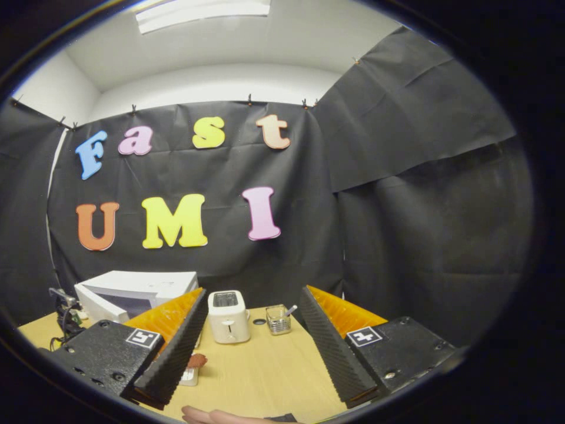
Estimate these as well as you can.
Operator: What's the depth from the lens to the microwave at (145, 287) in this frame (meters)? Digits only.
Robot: 0.425
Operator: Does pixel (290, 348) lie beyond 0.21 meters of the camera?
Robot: yep
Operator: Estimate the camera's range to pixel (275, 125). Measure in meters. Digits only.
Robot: 1.055
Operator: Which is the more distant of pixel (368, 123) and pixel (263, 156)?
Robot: pixel (263, 156)
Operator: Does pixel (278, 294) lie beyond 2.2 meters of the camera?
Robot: nope
